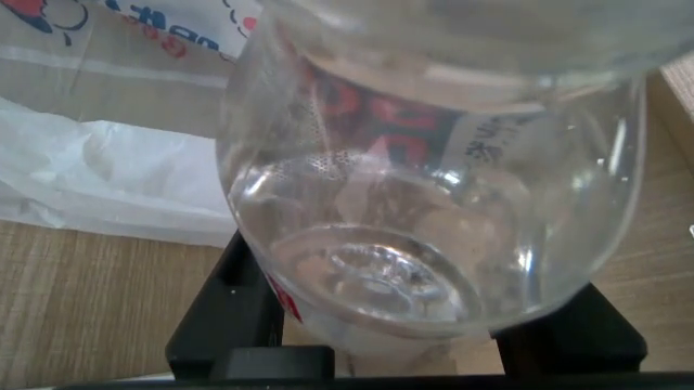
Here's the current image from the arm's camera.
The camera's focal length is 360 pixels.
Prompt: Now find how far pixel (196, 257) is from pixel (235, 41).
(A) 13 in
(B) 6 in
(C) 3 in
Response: (B) 6 in

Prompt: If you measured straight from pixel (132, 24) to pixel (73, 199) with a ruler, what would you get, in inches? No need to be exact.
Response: 5 in

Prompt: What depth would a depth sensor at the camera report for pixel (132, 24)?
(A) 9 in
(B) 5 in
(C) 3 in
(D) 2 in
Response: (A) 9 in

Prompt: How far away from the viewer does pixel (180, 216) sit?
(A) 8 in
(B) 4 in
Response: (A) 8 in

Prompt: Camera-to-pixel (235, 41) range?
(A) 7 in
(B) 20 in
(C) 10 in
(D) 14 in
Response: (C) 10 in

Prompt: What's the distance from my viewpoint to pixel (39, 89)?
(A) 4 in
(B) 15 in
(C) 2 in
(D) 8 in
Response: (D) 8 in

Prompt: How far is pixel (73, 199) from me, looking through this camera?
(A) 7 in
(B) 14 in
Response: (A) 7 in

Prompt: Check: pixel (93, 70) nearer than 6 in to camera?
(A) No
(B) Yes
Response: (A) No

